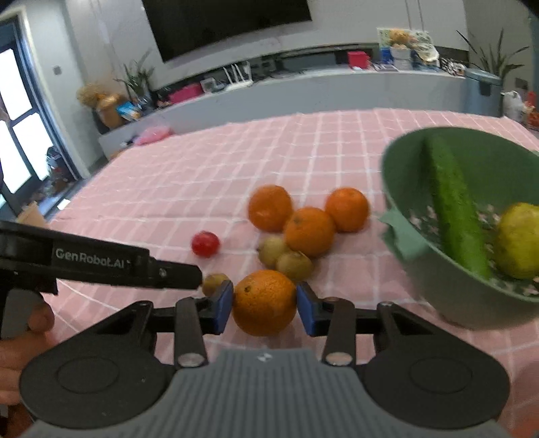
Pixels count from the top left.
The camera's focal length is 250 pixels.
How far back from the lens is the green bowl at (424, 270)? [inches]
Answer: ~4.5 inches
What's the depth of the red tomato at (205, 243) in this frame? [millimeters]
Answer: ~243 millimeters
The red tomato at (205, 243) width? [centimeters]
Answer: ~3.1 centimeters
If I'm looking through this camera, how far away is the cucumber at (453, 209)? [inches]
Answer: ~5.9 inches
